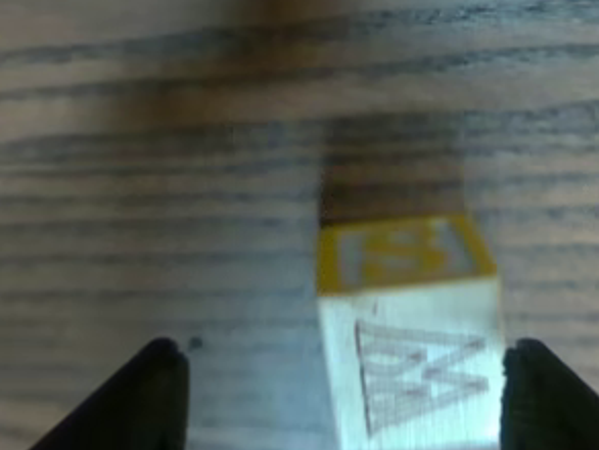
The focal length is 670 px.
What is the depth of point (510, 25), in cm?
12.1
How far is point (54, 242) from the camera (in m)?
0.133
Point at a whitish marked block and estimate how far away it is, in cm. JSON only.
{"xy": [403, 271], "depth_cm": 10.1}
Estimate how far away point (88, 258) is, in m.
0.133
